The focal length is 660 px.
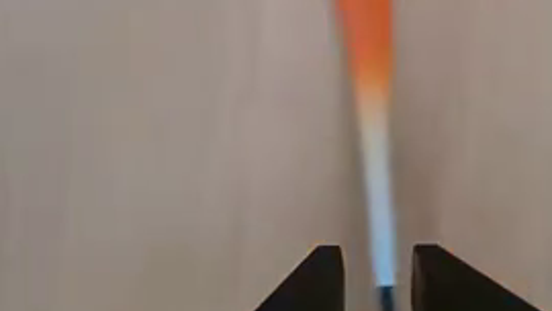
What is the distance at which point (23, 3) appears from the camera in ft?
0.560

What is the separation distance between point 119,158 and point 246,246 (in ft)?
0.125

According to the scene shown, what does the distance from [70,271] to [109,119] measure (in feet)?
0.126

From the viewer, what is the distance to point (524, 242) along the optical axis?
6.02 inches

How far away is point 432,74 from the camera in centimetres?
15.7

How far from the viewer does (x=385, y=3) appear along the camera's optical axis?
0.156 m

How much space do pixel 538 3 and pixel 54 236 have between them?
0.131 meters

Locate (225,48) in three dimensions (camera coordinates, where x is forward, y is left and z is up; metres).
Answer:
(0.164, 0.012, 0.026)

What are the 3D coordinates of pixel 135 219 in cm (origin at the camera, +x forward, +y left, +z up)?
(16.4, 3.4, -1.6)

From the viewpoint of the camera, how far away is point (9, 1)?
171 millimetres

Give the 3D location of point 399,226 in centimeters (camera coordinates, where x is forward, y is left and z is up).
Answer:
(15.7, -3.0, -1.7)

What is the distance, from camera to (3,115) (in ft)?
0.557

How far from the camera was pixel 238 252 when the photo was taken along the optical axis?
0.528ft

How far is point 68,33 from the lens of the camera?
0.169 metres

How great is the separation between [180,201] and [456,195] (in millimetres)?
67

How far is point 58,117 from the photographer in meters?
0.168

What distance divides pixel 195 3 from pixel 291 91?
33 mm
